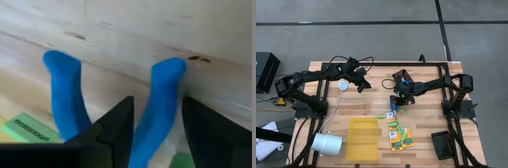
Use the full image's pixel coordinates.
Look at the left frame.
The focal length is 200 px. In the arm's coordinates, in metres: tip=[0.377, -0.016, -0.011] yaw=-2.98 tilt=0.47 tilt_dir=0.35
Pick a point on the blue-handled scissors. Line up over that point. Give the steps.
Blue-handled scissors: at (154, 112)
Going straight down, the gripper lands at: (159, 104)
Offset right in the picture ~ 0.003 m
Offset up in the picture ~ 0.004 m
Picture right, in the arm's axes = (cos(yaw), sin(yaw)) = (cos(-2.98), sin(-2.98)) = (-0.987, -0.161)
Picture up, in the arm's axes = (-sin(yaw), cos(yaw)) = (0.161, -0.987)
Move = offset right * picture right + offset up * picture up = 0.003 * (-0.987, -0.161) + 0.004 * (0.161, -0.987) = (-0.002, -0.004) m
New position = tip + move = (0.377, -0.016) + (-0.002, -0.004) = (0.375, -0.020) m
Length of the move = sqrt((-0.002)**2 + (-0.004)**2) = 0.004 m
Lined up already (within 0.02 m)? 0.004 < 0.02, so yes
